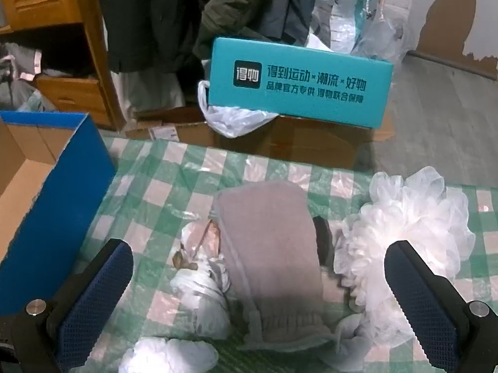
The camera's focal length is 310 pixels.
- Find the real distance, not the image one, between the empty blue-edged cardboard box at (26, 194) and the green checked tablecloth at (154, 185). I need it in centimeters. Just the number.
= 23.9
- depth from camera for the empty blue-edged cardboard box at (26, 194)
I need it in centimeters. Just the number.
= 38.4
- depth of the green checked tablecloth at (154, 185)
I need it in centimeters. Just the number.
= 38.8
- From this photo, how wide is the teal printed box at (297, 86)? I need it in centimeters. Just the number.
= 13.3
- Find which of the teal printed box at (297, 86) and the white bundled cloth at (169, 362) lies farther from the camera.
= teal printed box
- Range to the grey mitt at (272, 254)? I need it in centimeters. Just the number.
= 29.3
